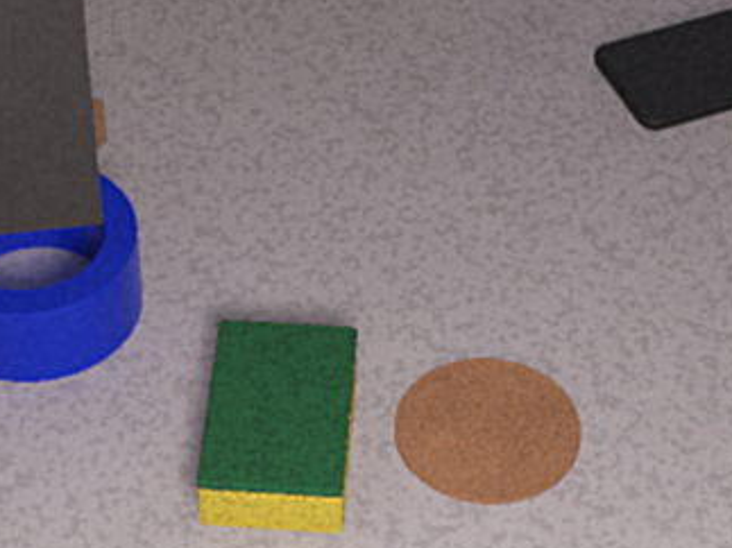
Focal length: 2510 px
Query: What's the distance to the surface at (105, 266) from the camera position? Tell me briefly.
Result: Its depth is about 118.4 centimeters.
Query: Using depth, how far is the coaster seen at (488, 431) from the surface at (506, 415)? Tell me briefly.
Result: About 1.3 centimeters.
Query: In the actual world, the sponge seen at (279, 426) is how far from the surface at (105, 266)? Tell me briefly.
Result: ~12.1 centimeters
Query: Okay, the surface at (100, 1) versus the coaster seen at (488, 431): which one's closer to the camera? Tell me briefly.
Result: Pretty sure it's the coaster seen at (488, 431).
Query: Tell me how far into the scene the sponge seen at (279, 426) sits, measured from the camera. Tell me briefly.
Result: It's 113.7 centimeters away.
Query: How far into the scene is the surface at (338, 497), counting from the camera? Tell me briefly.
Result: It's roughly 111.4 centimeters from the lens.
